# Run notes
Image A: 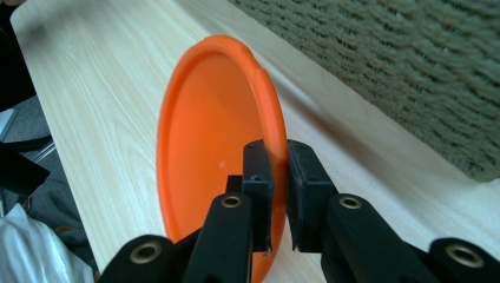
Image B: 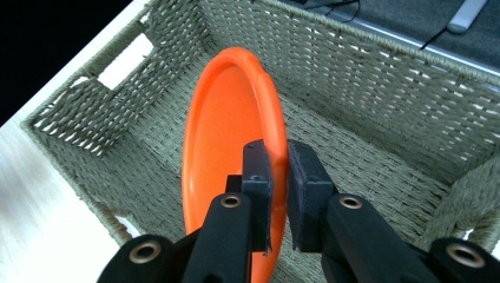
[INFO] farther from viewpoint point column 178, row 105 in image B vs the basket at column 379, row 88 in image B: point column 178, row 105 in image B
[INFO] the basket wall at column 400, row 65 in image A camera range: 14.5 centimeters
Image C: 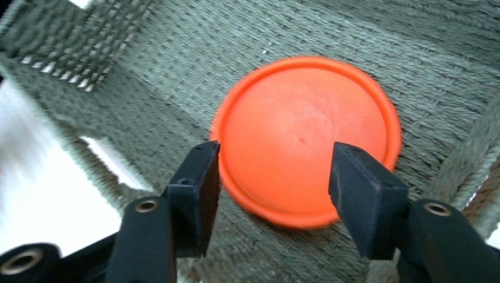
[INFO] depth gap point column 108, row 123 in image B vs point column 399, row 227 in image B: 8.9 centimeters
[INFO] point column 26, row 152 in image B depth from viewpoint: 42.2 centimeters
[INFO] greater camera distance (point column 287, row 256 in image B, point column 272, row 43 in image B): point column 272, row 43 in image B
